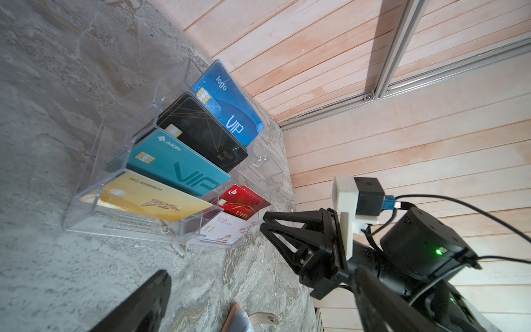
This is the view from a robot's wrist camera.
[request] Rebuilding this photo as paper cutout layers, should the blue-grey card at (218, 92) be placed behind the red credit card at (238, 202)?
[reply] No
[request] If the gripper ignored the item closer to the image's bottom edge, which of the blue-grey card at (218, 92) or the red credit card at (238, 202) would it pick?
[reply] The blue-grey card
